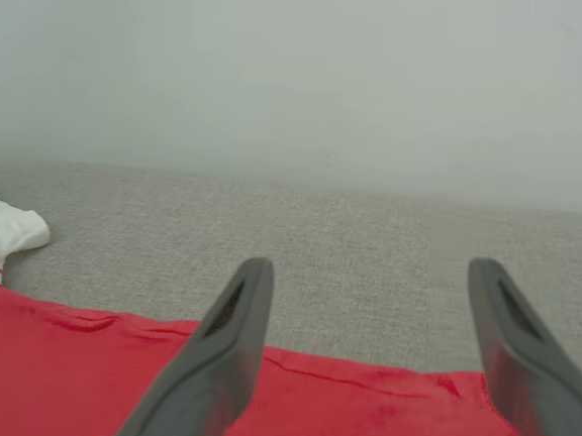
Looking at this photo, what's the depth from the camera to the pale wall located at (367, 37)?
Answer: About 46.6 cm
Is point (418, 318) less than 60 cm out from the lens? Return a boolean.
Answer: True
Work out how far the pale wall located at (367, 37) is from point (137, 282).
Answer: About 30.9 cm
